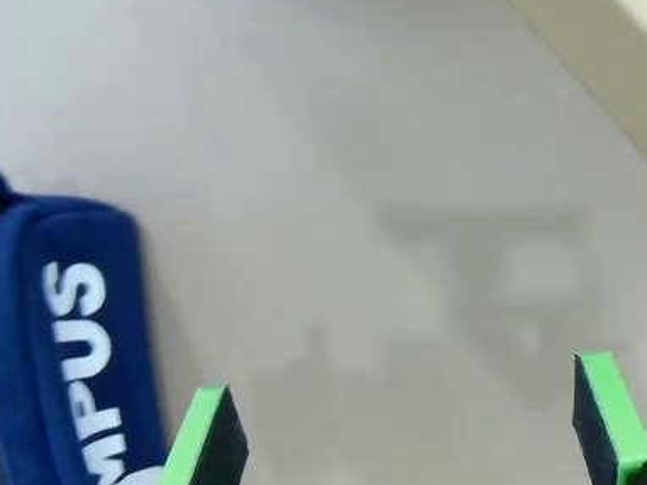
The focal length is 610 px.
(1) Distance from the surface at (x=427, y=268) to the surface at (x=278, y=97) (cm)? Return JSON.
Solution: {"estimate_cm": 10.1}
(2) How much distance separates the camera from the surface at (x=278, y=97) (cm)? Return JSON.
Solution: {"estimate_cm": 26.9}
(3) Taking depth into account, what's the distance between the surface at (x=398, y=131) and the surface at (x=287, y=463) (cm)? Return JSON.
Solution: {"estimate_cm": 15.2}
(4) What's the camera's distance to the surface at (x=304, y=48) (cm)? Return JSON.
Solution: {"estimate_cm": 26.7}
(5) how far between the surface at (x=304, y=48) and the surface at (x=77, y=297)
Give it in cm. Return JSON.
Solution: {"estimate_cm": 14.7}
